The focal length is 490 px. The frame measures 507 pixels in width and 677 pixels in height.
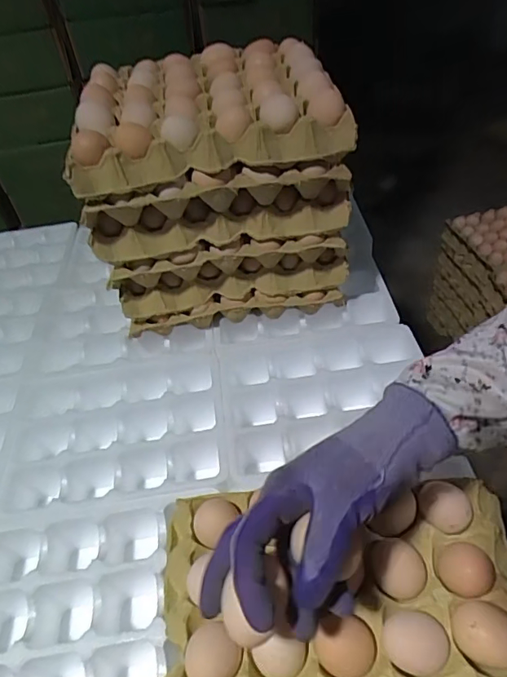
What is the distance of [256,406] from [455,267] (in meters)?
1.371

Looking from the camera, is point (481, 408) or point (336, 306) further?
point (336, 306)

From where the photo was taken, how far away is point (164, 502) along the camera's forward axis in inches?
19.25

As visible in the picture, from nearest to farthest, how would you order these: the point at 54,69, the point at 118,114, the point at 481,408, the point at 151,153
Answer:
the point at 481,408
the point at 151,153
the point at 118,114
the point at 54,69

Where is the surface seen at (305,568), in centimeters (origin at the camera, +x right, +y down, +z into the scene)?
(2.8, 12.5, 26.7)

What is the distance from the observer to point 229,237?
55.2 cm

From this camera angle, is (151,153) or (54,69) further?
(54,69)

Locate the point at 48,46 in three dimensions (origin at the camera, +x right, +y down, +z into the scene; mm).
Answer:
(-332, -473, 793)

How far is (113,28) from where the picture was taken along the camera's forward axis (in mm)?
857

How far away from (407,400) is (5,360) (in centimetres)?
56.1

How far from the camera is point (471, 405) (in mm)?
299

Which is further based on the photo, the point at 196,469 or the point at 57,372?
the point at 57,372

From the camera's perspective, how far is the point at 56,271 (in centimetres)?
79.8

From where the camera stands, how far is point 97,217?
0.516m

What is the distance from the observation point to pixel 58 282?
775mm

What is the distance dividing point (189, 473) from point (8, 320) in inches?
14.52

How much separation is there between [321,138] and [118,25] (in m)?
0.575

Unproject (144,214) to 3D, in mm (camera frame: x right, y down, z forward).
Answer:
(-119, -135, 534)

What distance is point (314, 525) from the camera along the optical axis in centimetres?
26.8

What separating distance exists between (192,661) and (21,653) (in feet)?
0.514

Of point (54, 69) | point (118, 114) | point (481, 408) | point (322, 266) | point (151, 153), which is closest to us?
point (481, 408)

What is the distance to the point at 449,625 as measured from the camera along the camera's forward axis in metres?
0.355

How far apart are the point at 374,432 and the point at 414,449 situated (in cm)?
2.5
